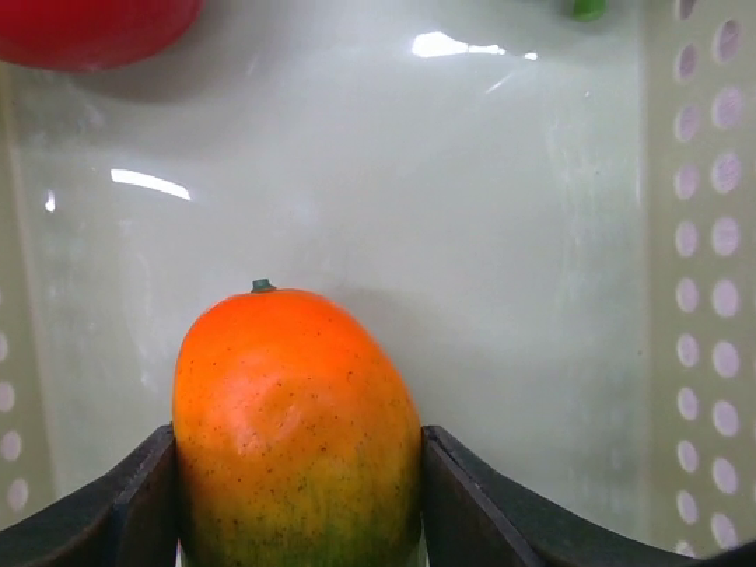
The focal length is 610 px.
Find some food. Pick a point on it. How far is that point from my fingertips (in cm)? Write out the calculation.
Where the fingertips would meet: pixel (304, 452), depth ≈ 14.8 cm
Food: pixel (294, 409), depth ≈ 11.9 cm
Ahead = object depth - fingertip depth = 11.9 - 14.8 = -2.9 cm
Right of the fingertips ≈ -0.2 cm
Down from the fingertips ≈ -1.3 cm
Distance = sqrt(ahead^2 + right^2 + down^2) = sqrt((-2.9)^2 + (-0.2)^2 + (-1.3)^2) = 3.2 cm
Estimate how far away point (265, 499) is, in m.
0.12
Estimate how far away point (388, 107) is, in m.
0.18
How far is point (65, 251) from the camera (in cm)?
19.1
